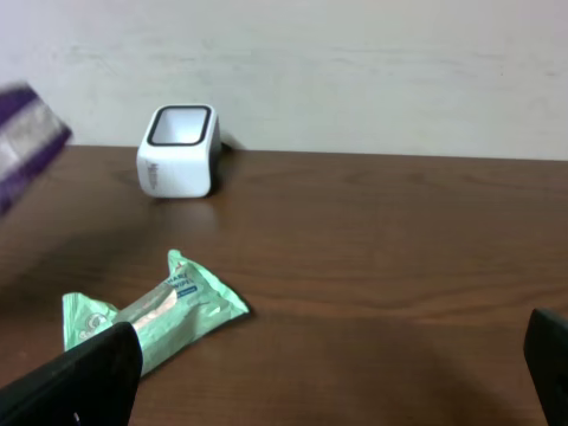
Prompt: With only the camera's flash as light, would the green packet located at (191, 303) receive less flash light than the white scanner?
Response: no

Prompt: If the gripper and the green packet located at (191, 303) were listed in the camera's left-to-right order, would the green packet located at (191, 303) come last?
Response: no

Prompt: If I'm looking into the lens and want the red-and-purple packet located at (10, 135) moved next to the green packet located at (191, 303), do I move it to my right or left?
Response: left

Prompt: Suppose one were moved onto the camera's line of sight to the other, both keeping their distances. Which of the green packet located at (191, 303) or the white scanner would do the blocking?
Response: the green packet

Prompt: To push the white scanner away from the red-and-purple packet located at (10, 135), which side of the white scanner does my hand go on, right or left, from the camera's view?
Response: left

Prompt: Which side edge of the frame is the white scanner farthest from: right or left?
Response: right

